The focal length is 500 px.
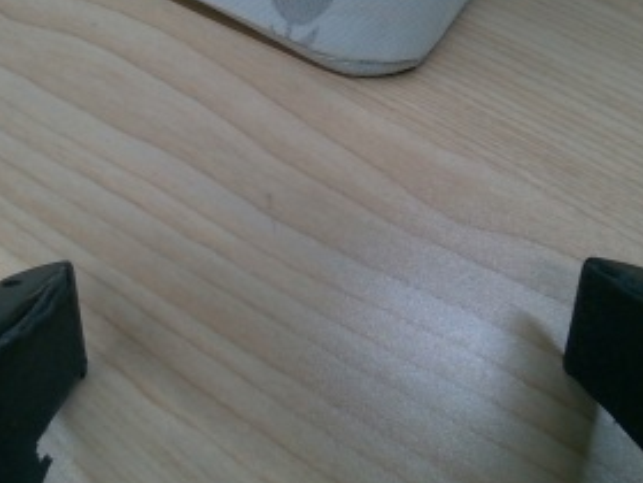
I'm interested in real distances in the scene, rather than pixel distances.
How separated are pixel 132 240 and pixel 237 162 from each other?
0.099 ft

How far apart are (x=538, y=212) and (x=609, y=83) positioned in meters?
0.046

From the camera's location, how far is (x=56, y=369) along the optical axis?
70 millimetres

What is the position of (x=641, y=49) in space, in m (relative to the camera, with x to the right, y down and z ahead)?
(0.085, -0.051, 0.140)

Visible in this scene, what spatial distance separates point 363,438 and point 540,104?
92mm

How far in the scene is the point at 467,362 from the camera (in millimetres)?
100

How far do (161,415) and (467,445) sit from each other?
56mm

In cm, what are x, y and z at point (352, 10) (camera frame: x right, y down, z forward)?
(0.7, -5.4, 11.6)

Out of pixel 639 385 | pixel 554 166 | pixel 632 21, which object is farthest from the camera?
pixel 632 21

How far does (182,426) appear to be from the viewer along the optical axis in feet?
0.296

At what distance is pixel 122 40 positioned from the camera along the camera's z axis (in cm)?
13.1

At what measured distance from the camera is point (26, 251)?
4.05 inches

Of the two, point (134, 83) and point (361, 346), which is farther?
point (134, 83)

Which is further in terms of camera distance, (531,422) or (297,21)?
(297,21)

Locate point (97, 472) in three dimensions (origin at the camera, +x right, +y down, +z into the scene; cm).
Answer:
(-4.0, 4.1, 8.6)

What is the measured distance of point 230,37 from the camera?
13.4cm

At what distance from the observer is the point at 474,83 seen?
0.131 meters

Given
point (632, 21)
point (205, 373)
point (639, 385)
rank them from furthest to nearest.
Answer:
1. point (632, 21)
2. point (205, 373)
3. point (639, 385)

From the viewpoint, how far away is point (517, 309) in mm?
105

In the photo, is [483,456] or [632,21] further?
[632,21]

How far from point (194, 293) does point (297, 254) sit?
0.023 metres

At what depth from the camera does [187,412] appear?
9.1 centimetres
